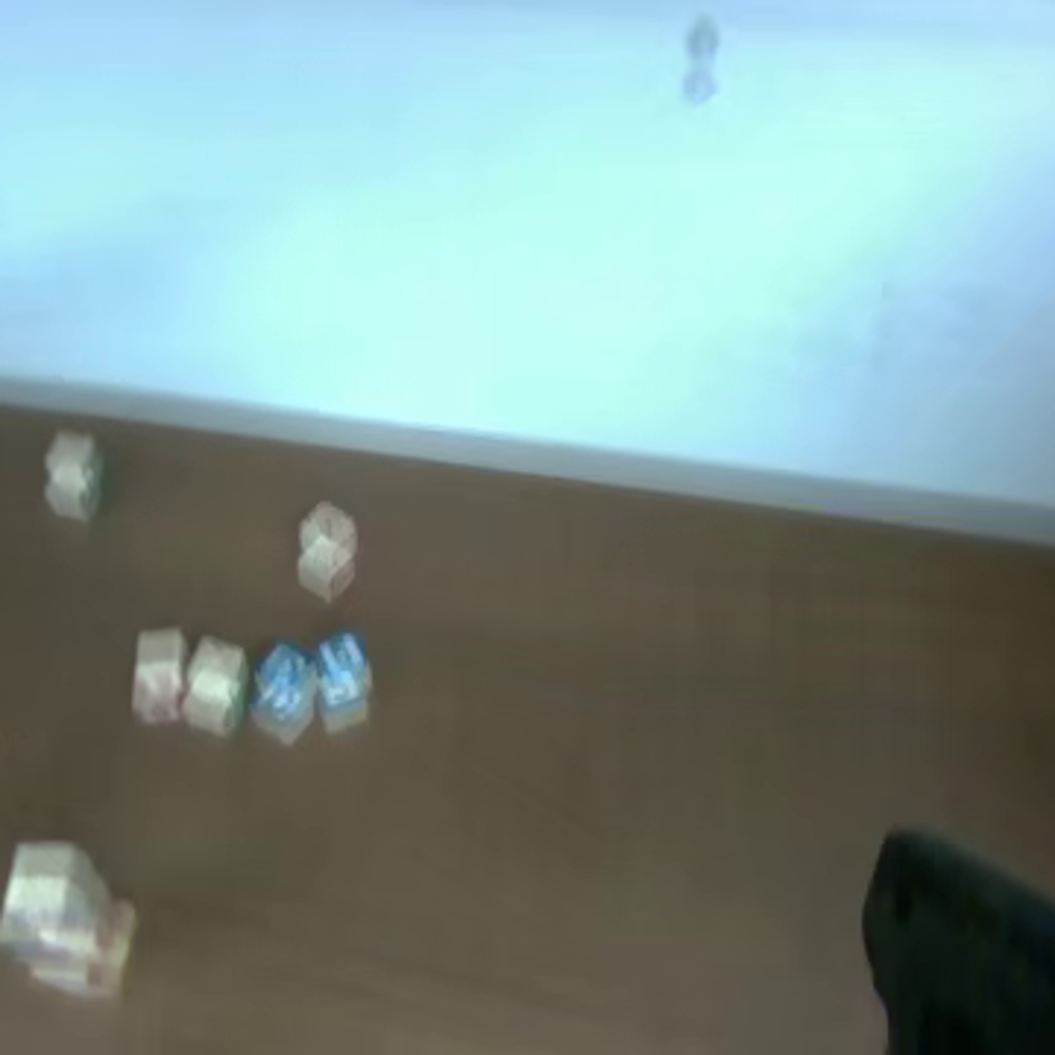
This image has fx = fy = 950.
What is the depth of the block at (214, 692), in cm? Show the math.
Physical span ~ 5.8 cm
Edges: (209, 729), (222, 642)
Span in pixels = sqrt((222 - 209)**2 + (729 - 642)**2) = 88 px
Depth = focal length * physical span / span in pixels = 950 * 5.8 / 88 = 62.6 cm
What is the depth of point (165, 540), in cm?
72.9
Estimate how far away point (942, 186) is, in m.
0.52
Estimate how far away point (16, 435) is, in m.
0.80
